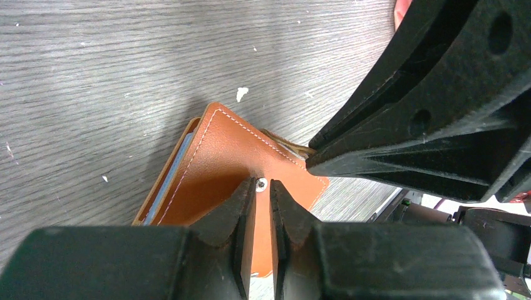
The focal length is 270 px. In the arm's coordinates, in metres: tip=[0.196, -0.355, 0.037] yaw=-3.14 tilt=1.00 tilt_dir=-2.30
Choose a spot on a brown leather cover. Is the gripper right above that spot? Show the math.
Brown leather cover: pixel (231, 153)
Where the gripper would land: (234, 175)
Error right in the picture ≈ -0.018 m
Error up in the picture ≈ 0.019 m
Picture right, in the arm's axes = (cos(yaw), sin(yaw)) = (cos(-3.14), sin(-3.14)) = (-1.000, -0.002)
Picture up, in the arm's axes = (-sin(yaw), cos(yaw)) = (0.002, -1.000)
Move = error right × picture right + error up × picture up = -0.018 × (-1.000, -0.002) + 0.019 × (0.002, -1.000) = (0.018, -0.019) m
Goal = tip + move = (0.196, -0.355) + (0.018, -0.019) = (0.214, -0.374) m
Length of the move = √(0.018² + (-0.019)²) = 0.026 m
Lined up (within 0.02 m)? 0.026 ≥ 0.02, so no
